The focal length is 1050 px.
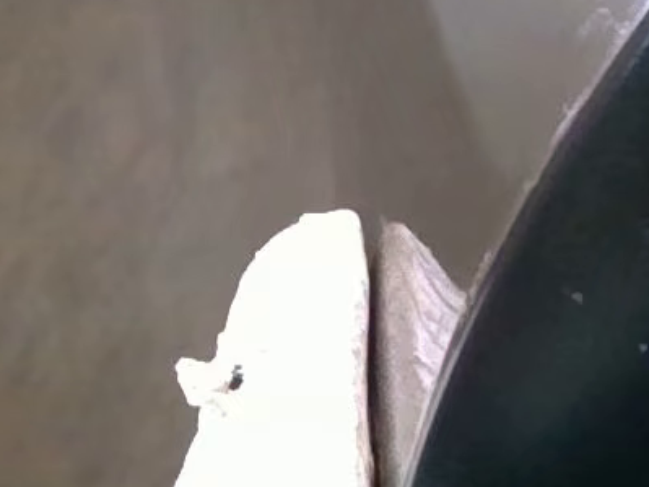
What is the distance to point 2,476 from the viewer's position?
0.591 meters

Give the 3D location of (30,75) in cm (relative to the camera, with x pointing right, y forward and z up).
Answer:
(-14.0, 51.2, 7.8)

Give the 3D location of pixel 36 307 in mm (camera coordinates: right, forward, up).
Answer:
(-150, 553, -34)

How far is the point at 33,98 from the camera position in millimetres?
516

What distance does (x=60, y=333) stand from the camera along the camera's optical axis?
0.558 m

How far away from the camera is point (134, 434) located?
1.899ft

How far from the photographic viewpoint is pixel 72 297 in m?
0.551

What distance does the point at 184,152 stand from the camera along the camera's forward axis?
1.714 feet

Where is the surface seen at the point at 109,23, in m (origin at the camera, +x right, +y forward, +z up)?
(-0.100, 0.503, 0.101)

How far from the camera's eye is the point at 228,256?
54.1 cm

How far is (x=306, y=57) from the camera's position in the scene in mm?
509

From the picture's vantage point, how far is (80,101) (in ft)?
1.691
